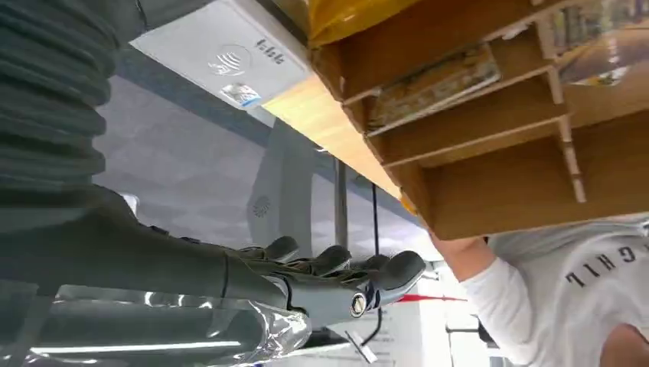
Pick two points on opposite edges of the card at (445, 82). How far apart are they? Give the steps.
True size ≈ 6.9 cm
Opposite edges: (369, 117), (495, 60)
Size in the image = √((495 − 369)² + (117 − 60)²) = 138 px
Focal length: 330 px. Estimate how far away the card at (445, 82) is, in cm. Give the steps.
Distance from the camera = focal length × true size / size in the image = 330 × 6.9 / 138 = 16.5 cm
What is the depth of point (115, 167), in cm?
219.1
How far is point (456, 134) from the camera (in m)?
0.181
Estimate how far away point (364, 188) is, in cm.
261.9
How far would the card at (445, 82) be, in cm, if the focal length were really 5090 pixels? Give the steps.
Distance from the camera = focal length × true size / size in the image = 5090 × 6.9 / 138 = 254.5 cm
